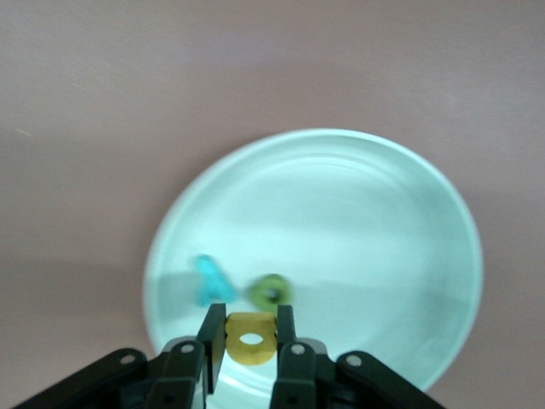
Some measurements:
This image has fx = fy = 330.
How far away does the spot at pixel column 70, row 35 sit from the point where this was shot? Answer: Approx. 17.4 centimetres
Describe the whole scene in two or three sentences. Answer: A black gripper holds a yellow ring-like piece with a hole in its middle over a round, pale green plate. A blue piece and a green ring-like piece lie on the plate, looking blurry. The plate rests on a plain, brownish-grey surface.
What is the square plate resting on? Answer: The plate is round; it's on a plain brownish-grey surface.
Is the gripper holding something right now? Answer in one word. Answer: Yes
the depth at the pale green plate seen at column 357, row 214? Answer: Approx. 20.5 centimetres
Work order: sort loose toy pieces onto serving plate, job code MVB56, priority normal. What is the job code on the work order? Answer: MVB56
